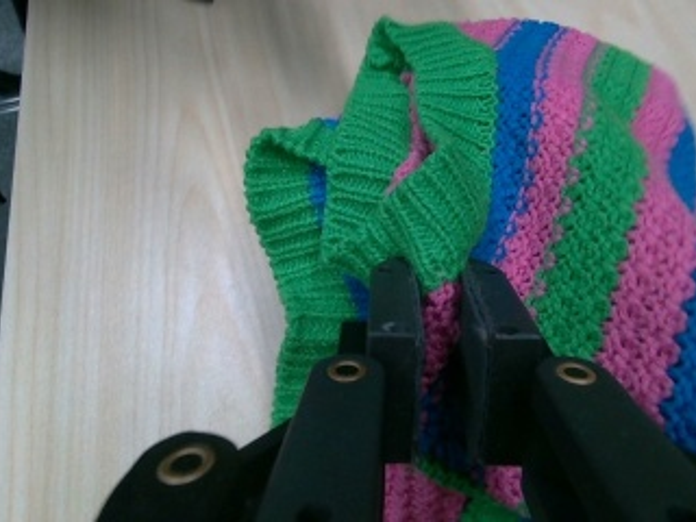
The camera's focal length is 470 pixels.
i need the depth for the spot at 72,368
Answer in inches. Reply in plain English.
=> In this image, the depth of the spot at 72,368 is roughly 6.1 in.
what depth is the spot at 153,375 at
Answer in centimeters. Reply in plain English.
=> The z-distance from the camera to the spot at 153,375 is 15.0 cm.
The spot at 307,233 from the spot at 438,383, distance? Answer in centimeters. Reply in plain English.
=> In the real scene, the spot at 307,233 and the spot at 438,383 are separated by 4.3 cm, point to point.
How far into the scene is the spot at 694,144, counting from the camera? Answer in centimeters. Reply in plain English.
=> The z-distance from the camera to the spot at 694,144 is 12.8 cm.
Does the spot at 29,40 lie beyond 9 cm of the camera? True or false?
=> True.
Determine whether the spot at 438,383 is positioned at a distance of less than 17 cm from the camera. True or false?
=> True.
